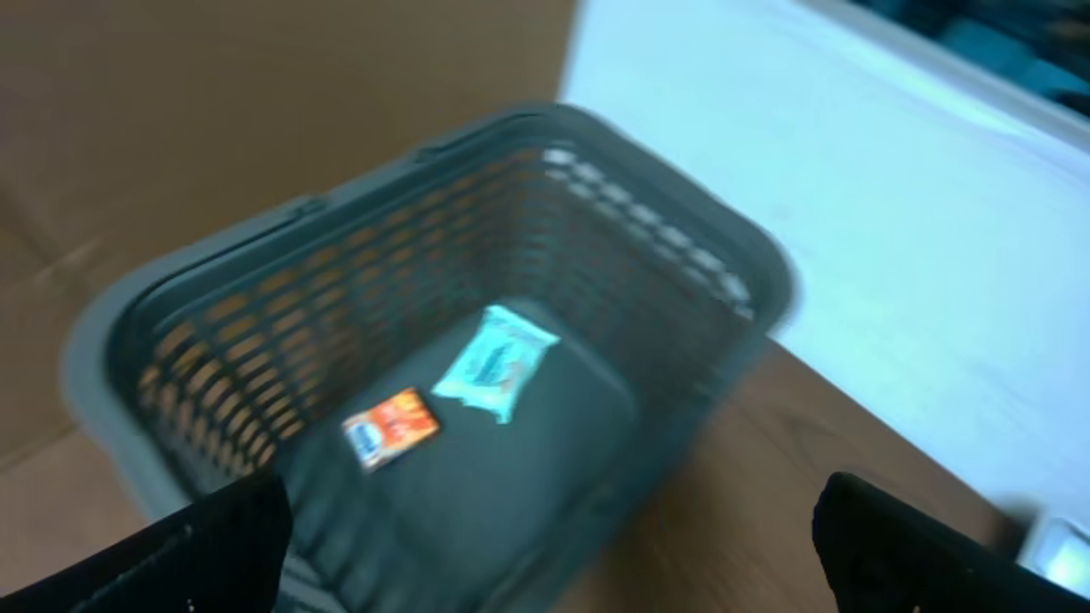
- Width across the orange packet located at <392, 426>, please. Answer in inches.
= 2.9
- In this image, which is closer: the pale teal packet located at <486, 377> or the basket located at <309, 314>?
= basket
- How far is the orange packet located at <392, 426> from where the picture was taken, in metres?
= 0.527
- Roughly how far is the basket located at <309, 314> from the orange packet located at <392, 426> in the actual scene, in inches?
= 5.8
